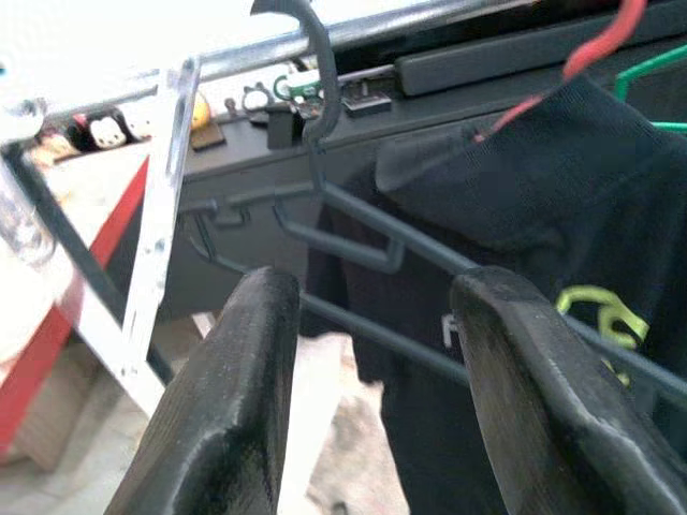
- point-to-point distance the surface at [572, 106]–the surface at [454, 108] (cm): 71.9
- point-to-point distance the surface at [532, 264]–the surface at [547, 113] (cm): 8.1
- point-to-point distance the surface at [229, 319]–the surface at [100, 412] (cm): 120.6
- camera range to the surface at [229, 319] (cm): 7.2
- the surface at [100, 412] camera distance (cm): 106.0
- camera depth of the surface at [547, 113] (cm): 20.8
- the surface at [212, 75] z distance from camera (cm): 20.0
- camera range to the surface at [572, 106] (cm): 20.3
